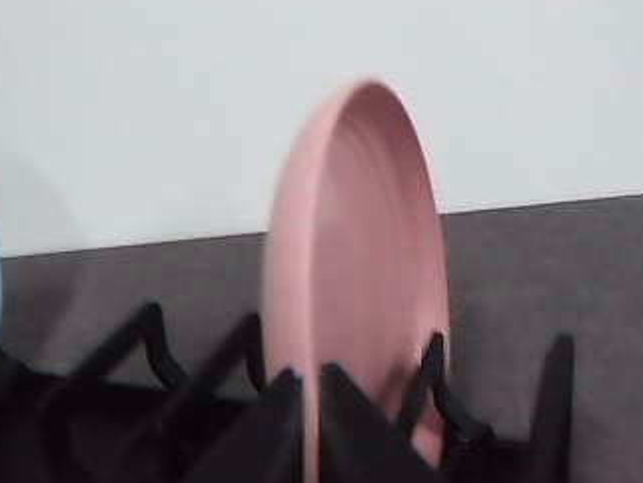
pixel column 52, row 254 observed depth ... 74.3 cm
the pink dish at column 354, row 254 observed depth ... 42.5 cm
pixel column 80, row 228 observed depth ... 75.2 cm
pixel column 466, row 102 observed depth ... 74.0 cm
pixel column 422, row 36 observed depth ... 71.5 cm
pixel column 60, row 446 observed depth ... 40.9 cm
